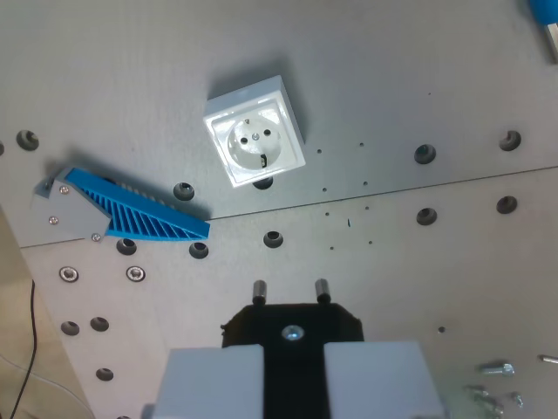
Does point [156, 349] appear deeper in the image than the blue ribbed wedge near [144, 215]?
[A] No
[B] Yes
[B]
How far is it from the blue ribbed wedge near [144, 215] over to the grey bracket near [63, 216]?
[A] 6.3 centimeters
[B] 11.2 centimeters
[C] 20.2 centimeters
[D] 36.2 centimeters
[A]
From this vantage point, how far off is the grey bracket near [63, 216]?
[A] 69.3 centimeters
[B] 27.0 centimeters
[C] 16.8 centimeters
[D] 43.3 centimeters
[D]
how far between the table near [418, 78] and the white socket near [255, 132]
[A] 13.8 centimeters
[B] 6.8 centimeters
[A]
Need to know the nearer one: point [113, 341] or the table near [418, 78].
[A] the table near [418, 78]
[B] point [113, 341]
[A]
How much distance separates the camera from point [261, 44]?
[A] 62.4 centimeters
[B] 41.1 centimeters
[B]
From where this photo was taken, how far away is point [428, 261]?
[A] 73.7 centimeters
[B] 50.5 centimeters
[B]
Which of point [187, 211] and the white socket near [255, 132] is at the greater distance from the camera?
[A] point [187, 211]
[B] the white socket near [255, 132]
[A]
